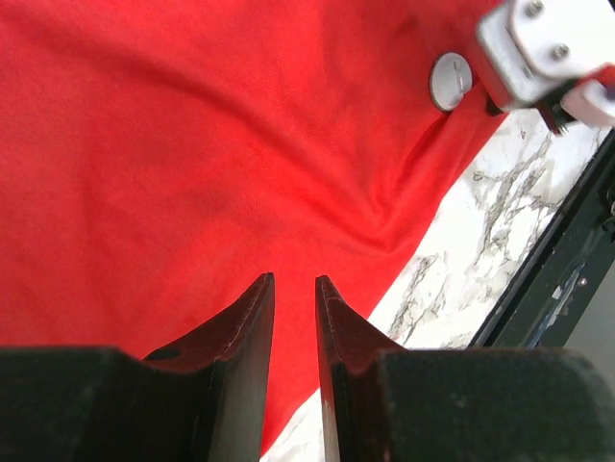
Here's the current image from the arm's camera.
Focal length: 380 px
- how much left or right till im lined up with the red cloth seen at (195,146)
1. 52 millimeters left 2. 52 millimeters right
- 1
- Along the approach direction, how far must the gripper still advance to reach the red cloth seen at (195,146)?
1. 51 millimeters 2. 76 millimeters
- 2
